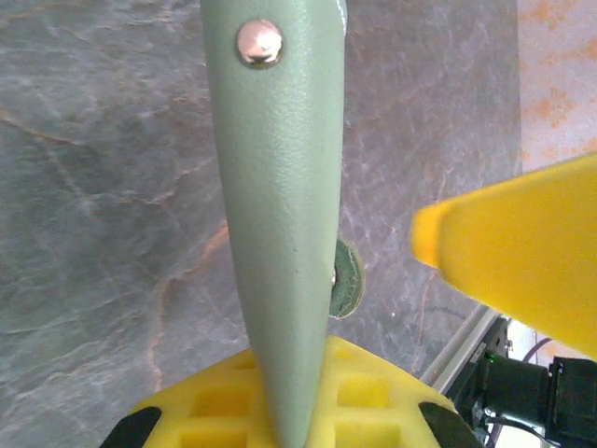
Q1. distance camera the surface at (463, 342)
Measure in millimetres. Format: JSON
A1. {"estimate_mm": 393}

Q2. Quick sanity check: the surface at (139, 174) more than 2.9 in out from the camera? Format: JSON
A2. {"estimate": true}

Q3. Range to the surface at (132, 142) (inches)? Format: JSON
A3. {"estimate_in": 5.2}

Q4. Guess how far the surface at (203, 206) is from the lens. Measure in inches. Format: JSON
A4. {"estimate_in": 6.1}

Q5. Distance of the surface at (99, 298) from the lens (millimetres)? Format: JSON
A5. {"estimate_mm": 126}

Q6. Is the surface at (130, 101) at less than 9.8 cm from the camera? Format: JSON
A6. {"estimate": false}

